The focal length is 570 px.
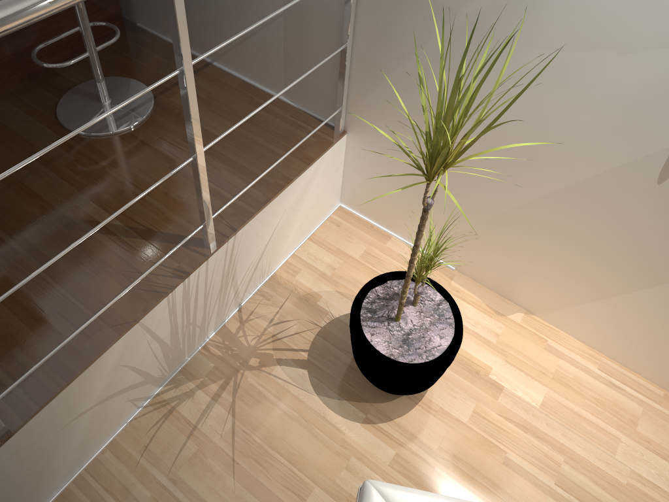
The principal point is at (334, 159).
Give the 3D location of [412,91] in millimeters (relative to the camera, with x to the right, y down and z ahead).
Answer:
(281, -245, 2058)

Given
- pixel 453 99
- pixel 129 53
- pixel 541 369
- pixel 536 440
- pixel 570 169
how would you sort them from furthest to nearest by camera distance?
pixel 129 53 → pixel 541 369 → pixel 536 440 → pixel 570 169 → pixel 453 99

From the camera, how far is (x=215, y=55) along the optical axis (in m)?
2.64

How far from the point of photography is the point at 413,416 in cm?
200

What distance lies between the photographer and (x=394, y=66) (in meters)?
2.05

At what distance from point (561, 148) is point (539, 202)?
0.83 feet

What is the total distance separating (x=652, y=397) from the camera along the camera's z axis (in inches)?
82.9

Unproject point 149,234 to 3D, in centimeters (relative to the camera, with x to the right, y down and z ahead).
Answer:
(-63, 25, 194)

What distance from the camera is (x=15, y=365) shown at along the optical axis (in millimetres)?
1587

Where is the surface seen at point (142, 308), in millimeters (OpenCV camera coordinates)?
(-585, 454, 1738)

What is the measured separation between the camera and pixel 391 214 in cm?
252

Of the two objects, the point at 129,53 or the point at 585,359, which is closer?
the point at 585,359

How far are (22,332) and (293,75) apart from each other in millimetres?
1343

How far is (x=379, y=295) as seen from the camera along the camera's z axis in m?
1.98

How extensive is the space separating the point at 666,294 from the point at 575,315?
0.38 m

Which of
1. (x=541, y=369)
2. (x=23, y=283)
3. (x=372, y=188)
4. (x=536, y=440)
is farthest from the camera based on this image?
(x=372, y=188)

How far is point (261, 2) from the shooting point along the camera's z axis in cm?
227

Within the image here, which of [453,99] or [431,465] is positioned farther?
[431,465]

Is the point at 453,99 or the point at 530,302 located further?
the point at 530,302

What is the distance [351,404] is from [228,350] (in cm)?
50

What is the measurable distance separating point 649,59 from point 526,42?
329 millimetres

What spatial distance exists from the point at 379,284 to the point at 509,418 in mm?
661

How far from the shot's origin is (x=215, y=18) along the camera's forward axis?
8.16 ft
